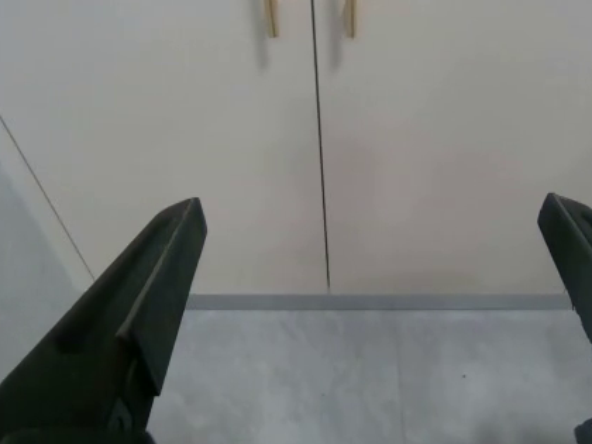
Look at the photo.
The z-distance from the camera to the double cabinet doors near (315,113) is 0.536 metres.
The real-world distance between the spot at (403,229) and the double cabinet doors near (315,113) is approximately 0.221 metres.
The spot at (285,0) and the spot at (37,296) sit about 0.531 metres from each other.
Along the viewing axis, the spot at (37,296) lies beyond the spot at (220,9) by 0.214 metres.
Seen from the camera, the spot at (223,330) lies further off than the spot at (289,243) by about 0.167 metres.
